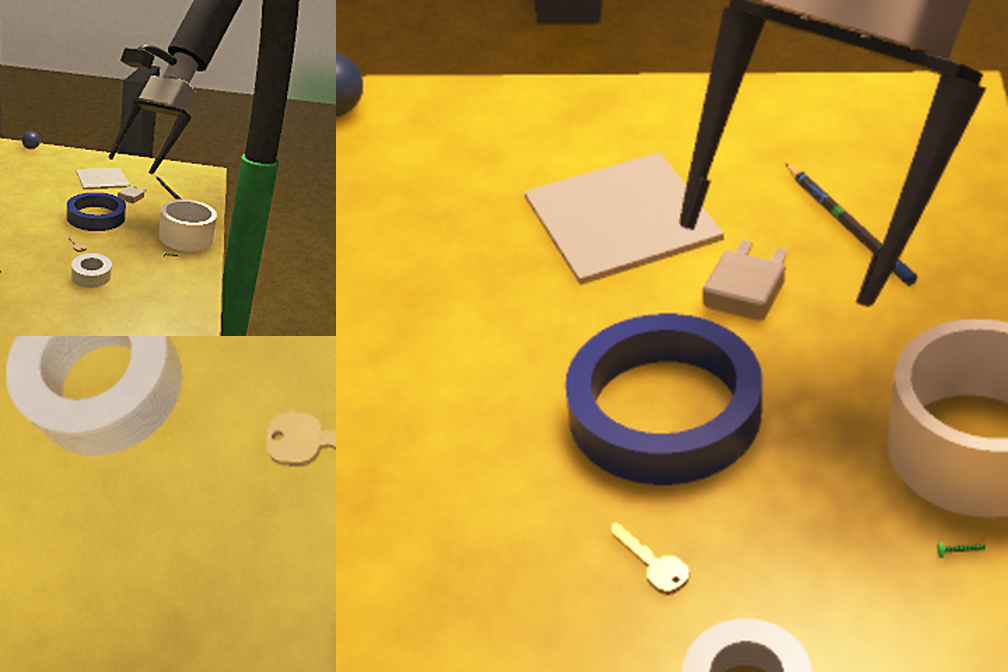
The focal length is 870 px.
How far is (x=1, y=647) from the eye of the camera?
296 mm

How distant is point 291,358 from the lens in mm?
303

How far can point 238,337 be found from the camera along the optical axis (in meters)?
0.313

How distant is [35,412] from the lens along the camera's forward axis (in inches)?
11.90
